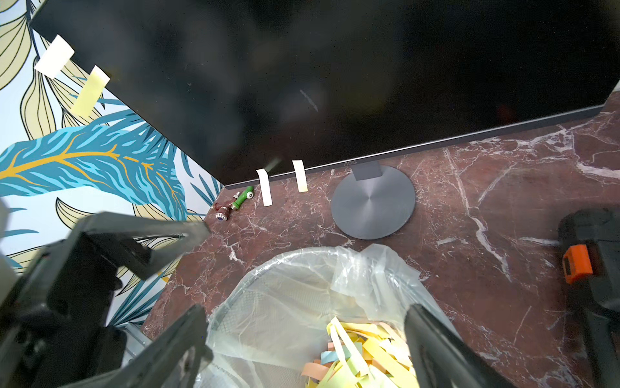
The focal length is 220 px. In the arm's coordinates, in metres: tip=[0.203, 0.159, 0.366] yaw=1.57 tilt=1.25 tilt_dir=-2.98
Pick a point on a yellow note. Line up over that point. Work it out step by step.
Yellow note: pixel (98, 80)
Spot straight below the gripper: (400, 378)
Offset right in the image ≈ -0.285 m
Offset up in the image ≈ 0.291 m
Image right, in the arm's axes = (cos(yaw), sin(yaw)) = (cos(1.57), sin(1.57)) = (0.001, 1.000)
Image up, in the arm's axes = (-sin(yaw), cos(yaw)) = (-1.000, 0.001)
Move = offset right × image right + offset up × image up = -0.285 × (0.001, 1.000) + 0.291 × (-1.000, 0.001) = (-0.291, -0.285) m
Goal = tip + move = (0.203, 0.159) + (-0.291, -0.285) = (-0.088, -0.126) m
Length of the move = √((-0.291)² + (-0.285)²) = 0.407 m
Lined up to begin with (within 0.02 m)? 0.407 ≥ 0.02, so no
